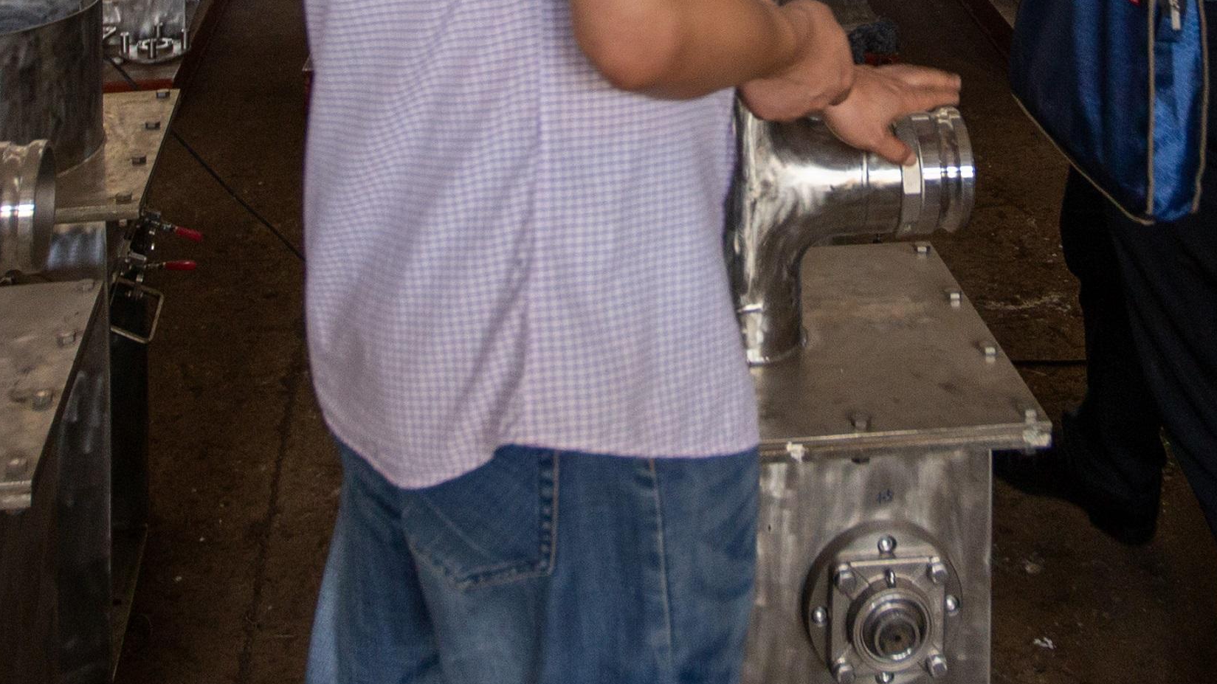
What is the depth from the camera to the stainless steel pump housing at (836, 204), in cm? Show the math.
Opposite edges: (754, 113), (754, 364)
True size parallel to the image plane ≈ 22.5 cm
Apparent size = 364 - 113 = 251 px
Focal length ≈ 2270 px
Depth = focal length · true size / apparent size = 2270 · 22.5 / 251 = 203.5 cm
